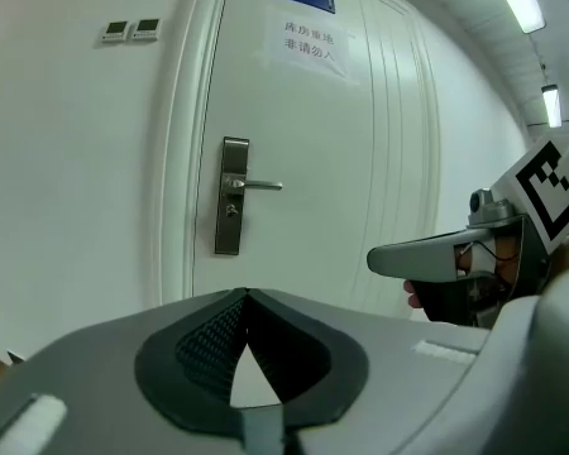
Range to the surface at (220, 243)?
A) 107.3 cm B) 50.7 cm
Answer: B
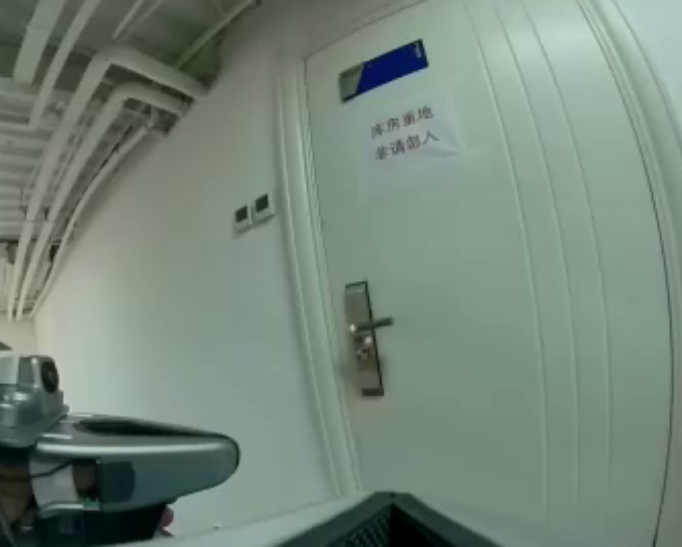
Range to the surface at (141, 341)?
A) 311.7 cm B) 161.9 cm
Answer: B
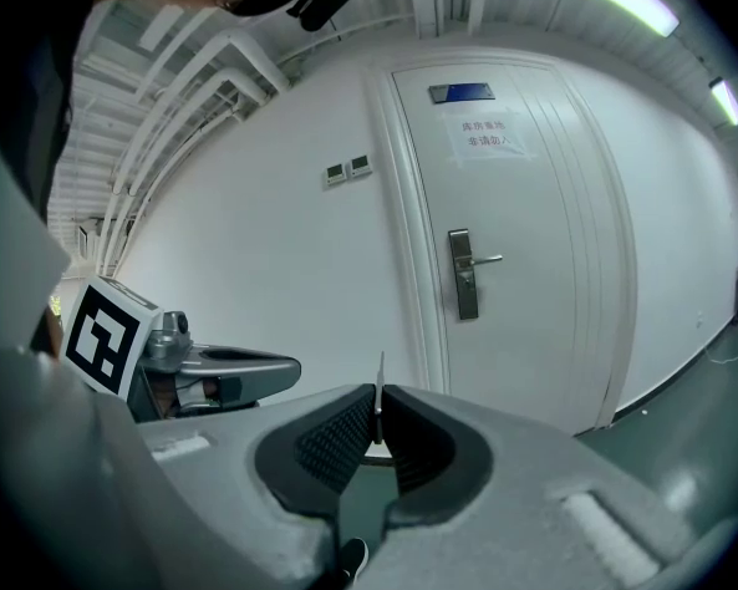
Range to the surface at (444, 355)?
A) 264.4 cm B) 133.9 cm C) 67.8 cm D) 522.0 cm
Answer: C
